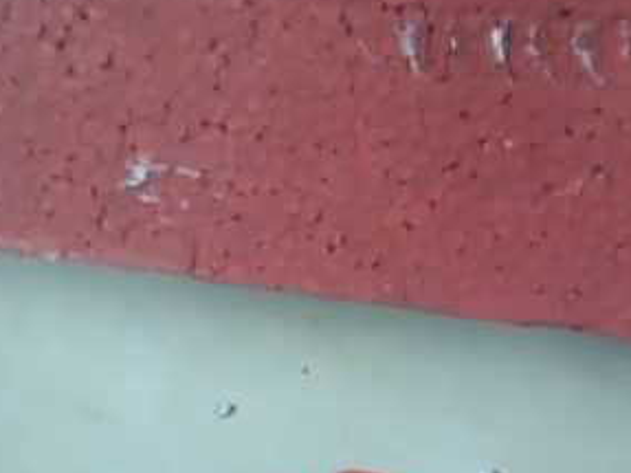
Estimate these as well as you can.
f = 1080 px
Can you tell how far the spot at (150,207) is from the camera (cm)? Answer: Looks like 19.4cm.
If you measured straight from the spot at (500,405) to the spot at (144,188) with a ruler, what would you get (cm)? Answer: That's roughly 8.9cm.
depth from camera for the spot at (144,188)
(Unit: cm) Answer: Looks like 19.4cm.
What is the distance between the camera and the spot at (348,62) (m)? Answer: Depth: 0.181m.
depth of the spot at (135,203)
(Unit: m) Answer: Its depth is about 0.195m.
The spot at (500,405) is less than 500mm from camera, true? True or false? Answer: true
